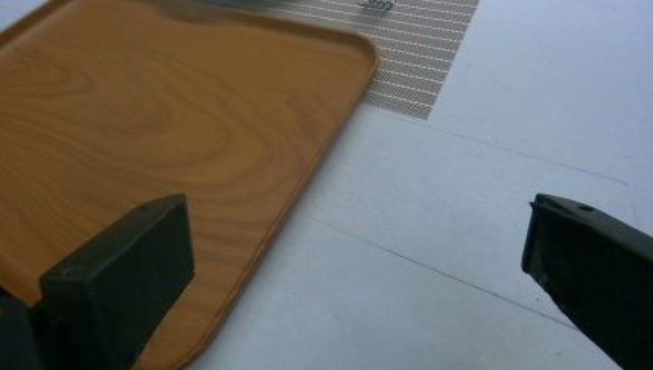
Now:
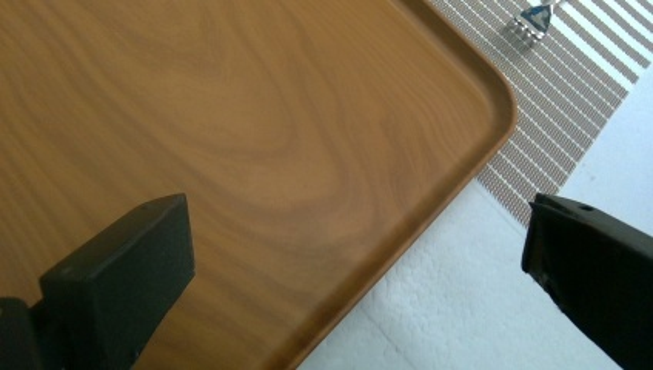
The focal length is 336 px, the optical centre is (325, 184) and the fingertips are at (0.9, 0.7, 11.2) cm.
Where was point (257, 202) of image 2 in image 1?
[215, 182]
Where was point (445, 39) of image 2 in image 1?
[315, 35]
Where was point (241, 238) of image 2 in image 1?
[210, 205]
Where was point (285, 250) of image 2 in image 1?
[241, 201]
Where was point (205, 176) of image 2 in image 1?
[178, 181]
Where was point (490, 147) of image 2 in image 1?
[365, 79]
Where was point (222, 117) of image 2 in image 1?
[180, 146]
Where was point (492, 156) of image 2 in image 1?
[369, 84]
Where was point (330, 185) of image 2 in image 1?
[261, 152]
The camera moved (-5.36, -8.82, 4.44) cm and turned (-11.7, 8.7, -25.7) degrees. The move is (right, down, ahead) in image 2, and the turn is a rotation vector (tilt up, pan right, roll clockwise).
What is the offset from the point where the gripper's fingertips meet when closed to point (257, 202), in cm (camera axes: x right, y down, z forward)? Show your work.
In image 1: (215, 182)
Lens distortion: small
With the camera's turn undone = (215, 182) rotated by (11.7, -8.7, 25.7) degrees = (181, 47)
Shift in y = 47 - 202 = -155 px
Pixels from centre = 47 - 184 = -137 px
Depth = (focal length * move down - pixels from centre * move ahead) / shift = (336 * (-8.82) - (-137) * 4.44) / (-155) = (-2963.52 - (-608.28)) / (-155) = -2355.24 / (-155) = 15.2 cm
Right of the camera = (x - centre x) * depth / focal length = (257 - 325) * 15.2 / 336 = -3.1 cm
Down from the camera = (y - centre y) * depth / focal length = (202 - 184) * 15.2 / 336 = 0.8 cm
Offset = (right, down, depth) - fingertips = (-3.1, 0.8, 15.2) - (0.9, 0.7, 11.2) = (-4.0, 0.1, 4.0) cm
Between the fingers? no
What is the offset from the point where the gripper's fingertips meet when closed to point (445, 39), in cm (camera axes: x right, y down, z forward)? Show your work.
In image 1: (315, 35)
Lens distortion: small
With the camera's turn undone = (315, 35) rotated by (11.7, -8.7, 25.7) degrees = (351, -54)
Shift in x = 351 - 445 = -94 px
Pixels from centre = 351 - 325 = 26 px
Depth = (focal length * move right - pixels from centre * move ahead) / shift = (336 * (-5.36) - 26 * 4.44) / (-94) = (-1800.96 - 115.44) / (-94) = -1916.4 / (-94) = 20.4 cm
Right of the camera = (x - centre x) * depth / focal length = (445 - 325) * 20.4 / 336 = 7.3 cm
Down from the camera = (y - centre y) * depth / focal length = (39 - 184) * 20.4 / 336 = -8.8 cm
Offset = (right, down, depth) - fingertips = (7.3, -8.8, 20.4) - (0.9, 0.7, 11.2) = (6.4, -9.5, 9.2) cm
Between the fingers? no
